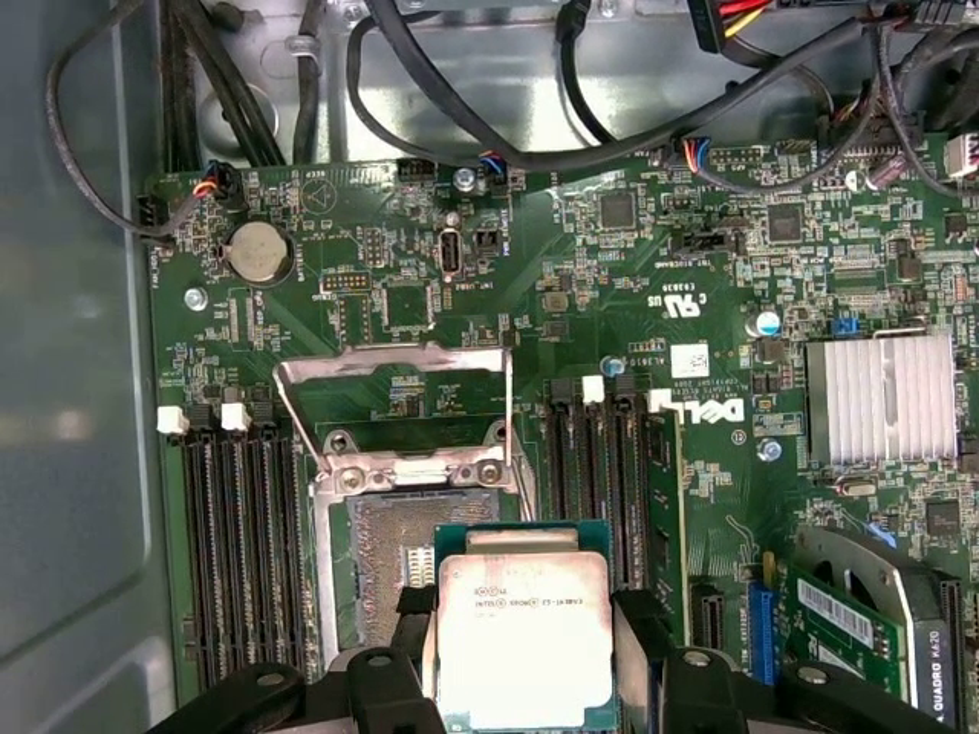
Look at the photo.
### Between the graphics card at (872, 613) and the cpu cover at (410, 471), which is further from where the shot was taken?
The cpu cover is farther.

